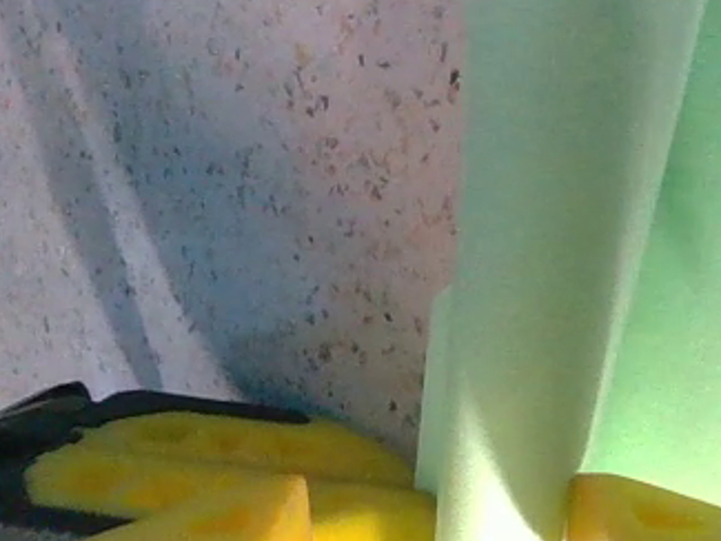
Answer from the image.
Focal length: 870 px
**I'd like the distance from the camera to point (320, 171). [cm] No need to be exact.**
15

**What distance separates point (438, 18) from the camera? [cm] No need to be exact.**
12

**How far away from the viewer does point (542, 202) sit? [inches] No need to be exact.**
3

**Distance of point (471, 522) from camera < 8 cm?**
no

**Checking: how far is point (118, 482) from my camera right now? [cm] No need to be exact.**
13

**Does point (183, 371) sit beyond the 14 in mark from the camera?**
no

